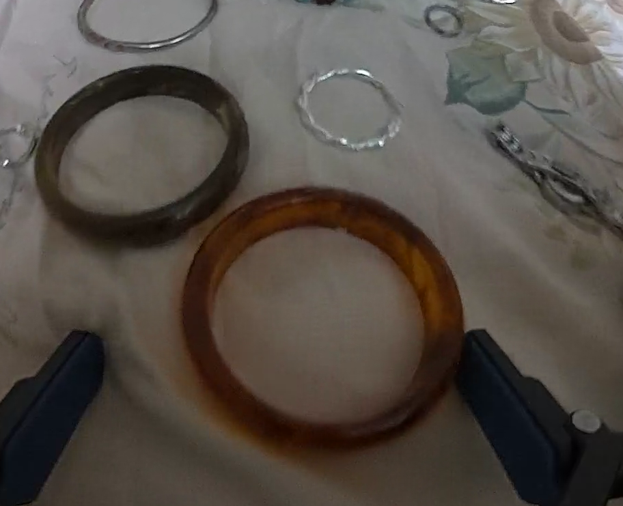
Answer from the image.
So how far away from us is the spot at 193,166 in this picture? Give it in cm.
Around 12.9cm.
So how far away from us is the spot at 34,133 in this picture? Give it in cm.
Around 12.7cm.
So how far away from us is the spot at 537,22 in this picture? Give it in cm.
Around 18.5cm.
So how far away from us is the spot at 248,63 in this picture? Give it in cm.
Around 15.3cm.
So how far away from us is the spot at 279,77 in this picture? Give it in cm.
Around 15.2cm.
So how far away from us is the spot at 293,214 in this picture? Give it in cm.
Around 12.4cm.
